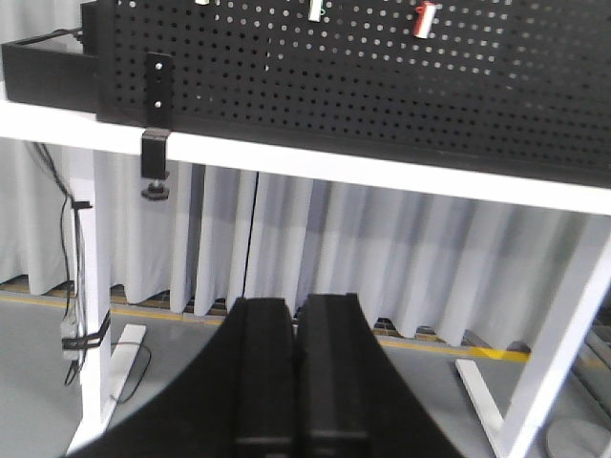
Find the difference in distance from the camera, the surface at (37, 247) versus the surface at (596, 25).
A. 1522 mm
B. 895 mm
Answer:
B. 895 mm
From the camera's point of view, is the surface at (383, 426) or the surface at (257, 337) farther away?
A. the surface at (257, 337)
B. the surface at (383, 426)
Answer:
A. the surface at (257, 337)
depth check: the surface at (72, 380) vs the surface at (192, 290), which is farther
A. the surface at (192, 290)
B. the surface at (72, 380)
Answer:
A. the surface at (192, 290)
What's the z-distance of the surface at (471, 134) from the camera?
A. 382 mm
B. 235 mm
C. 620 mm
D. 1006 mm
Answer:
C. 620 mm
Could you work out the distance between the surface at (471, 134) and the surface at (72, 380)?
A. 2514 mm
B. 1175 mm
Answer:
B. 1175 mm
